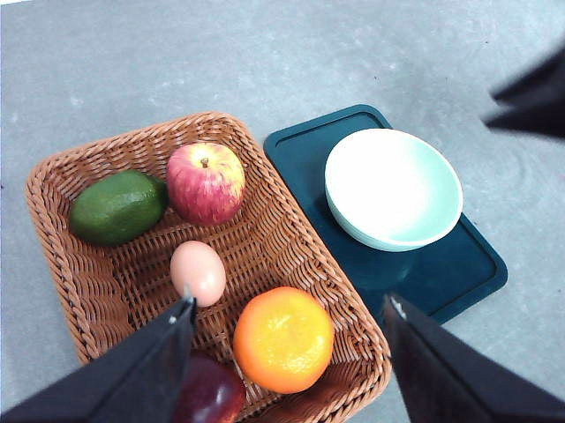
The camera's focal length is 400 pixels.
Does the photo show an egg?
yes
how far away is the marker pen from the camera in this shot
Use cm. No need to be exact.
no marker pen in this image
Can you see the dark red fruit?
yes
Between the spot at pixel <259, 168> and the red-and-yellow apple seen at <205, 182>, what's the distance? Use cm. No need to be exact.
6 centimeters
green avocado visible?
yes
